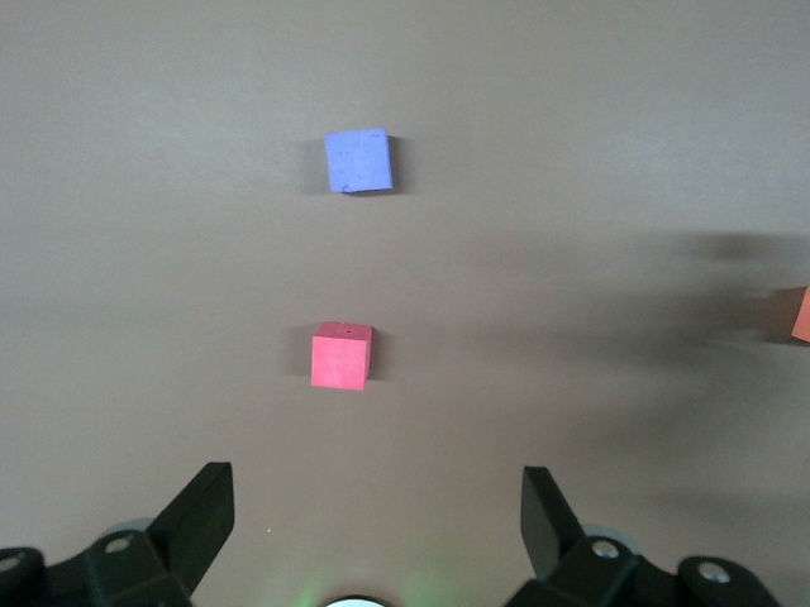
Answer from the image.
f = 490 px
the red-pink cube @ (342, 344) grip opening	0.063 m
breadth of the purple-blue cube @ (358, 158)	0.061 m
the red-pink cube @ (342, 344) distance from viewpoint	0.540 m
